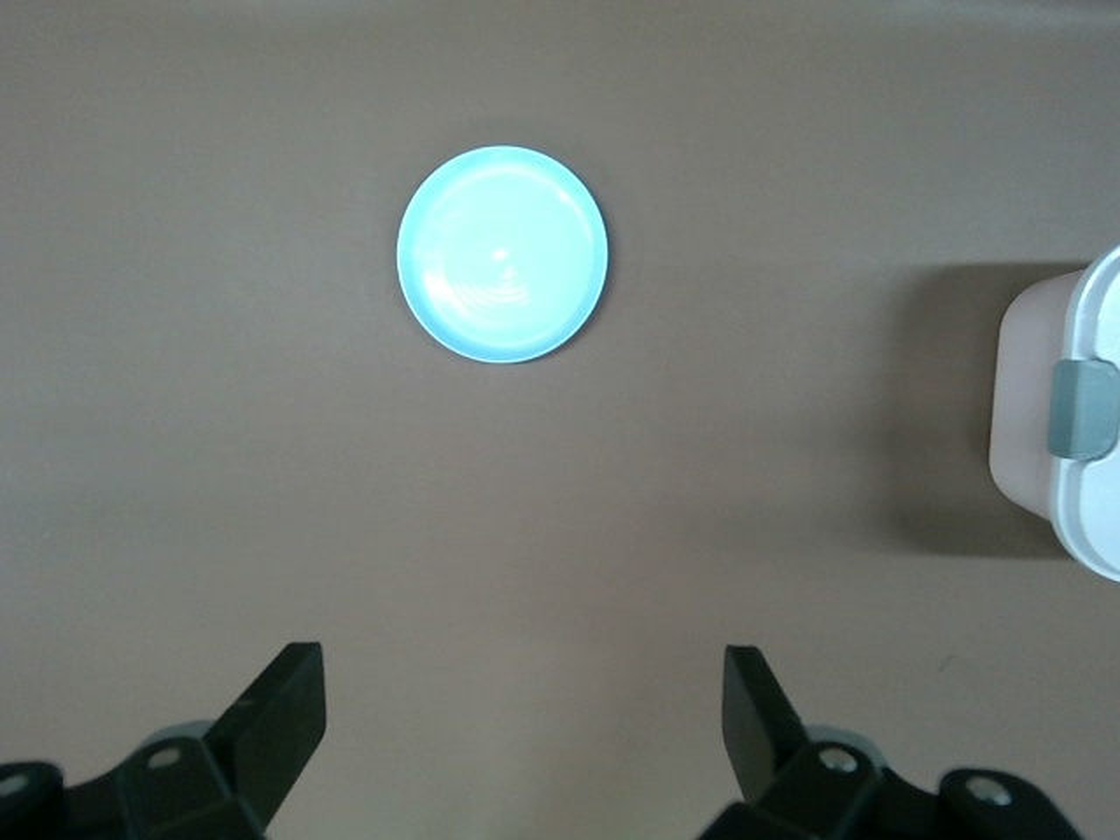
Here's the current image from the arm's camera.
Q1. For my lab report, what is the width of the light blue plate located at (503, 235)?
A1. Around 18.3 centimeters across.

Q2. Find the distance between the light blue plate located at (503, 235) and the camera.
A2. Somewhere near 59.8 centimeters.

